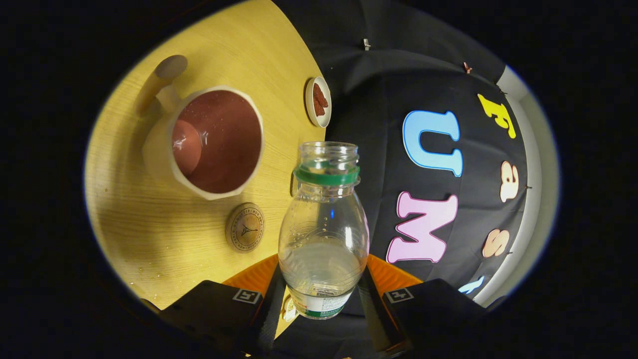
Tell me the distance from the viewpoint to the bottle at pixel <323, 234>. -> 85 millimetres.
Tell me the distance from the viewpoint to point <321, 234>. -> 85 millimetres.
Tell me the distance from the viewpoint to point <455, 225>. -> 542 millimetres.
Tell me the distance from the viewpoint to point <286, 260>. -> 91 millimetres.
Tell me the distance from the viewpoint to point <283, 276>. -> 99 millimetres.
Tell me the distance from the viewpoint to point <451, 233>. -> 545 millimetres.
